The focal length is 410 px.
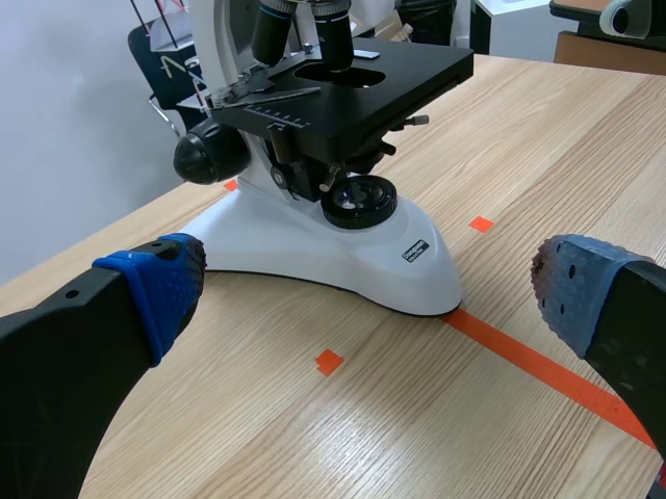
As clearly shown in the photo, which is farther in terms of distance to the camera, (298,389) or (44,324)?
(298,389)

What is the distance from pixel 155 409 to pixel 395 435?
7.58 inches

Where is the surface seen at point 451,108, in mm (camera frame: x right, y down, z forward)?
(175, -227, 622)

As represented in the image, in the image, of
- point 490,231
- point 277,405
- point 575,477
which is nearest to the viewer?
point 575,477

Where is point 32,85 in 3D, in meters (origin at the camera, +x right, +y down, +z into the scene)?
(-0.819, -0.463, 1.091)

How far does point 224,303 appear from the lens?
0.401m

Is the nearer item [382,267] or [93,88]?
[382,267]

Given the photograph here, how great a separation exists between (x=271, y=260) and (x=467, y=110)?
16.02 inches

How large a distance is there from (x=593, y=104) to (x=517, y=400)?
473mm

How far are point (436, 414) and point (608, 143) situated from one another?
0.407m

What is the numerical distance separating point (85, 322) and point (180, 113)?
4.319 ft

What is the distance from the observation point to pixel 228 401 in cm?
32.1

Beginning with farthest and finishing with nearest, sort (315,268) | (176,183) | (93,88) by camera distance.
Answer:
(176,183), (93,88), (315,268)

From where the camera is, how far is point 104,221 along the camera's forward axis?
4.424 feet

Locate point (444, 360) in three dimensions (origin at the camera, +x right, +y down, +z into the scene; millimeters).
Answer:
(84, 80, 316)

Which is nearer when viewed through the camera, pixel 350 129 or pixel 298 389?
pixel 350 129

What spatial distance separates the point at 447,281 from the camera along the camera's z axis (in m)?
0.332

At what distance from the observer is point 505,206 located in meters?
0.436

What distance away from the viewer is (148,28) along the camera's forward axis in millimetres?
1125

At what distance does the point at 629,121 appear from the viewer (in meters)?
0.513

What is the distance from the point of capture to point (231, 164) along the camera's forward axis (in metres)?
0.361

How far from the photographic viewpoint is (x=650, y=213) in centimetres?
39.1

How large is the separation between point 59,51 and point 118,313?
1.382 m
